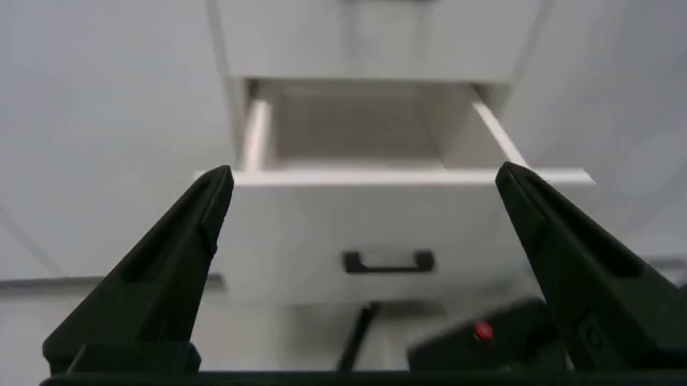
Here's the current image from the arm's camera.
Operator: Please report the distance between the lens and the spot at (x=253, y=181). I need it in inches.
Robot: 12.4 inches
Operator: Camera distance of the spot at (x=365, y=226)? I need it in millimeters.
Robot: 375 millimeters
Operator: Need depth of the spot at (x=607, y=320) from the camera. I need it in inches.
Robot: 3.0 inches
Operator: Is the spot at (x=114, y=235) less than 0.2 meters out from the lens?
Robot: no
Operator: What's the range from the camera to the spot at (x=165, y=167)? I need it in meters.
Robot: 0.505 meters
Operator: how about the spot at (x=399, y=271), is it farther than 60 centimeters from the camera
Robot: no
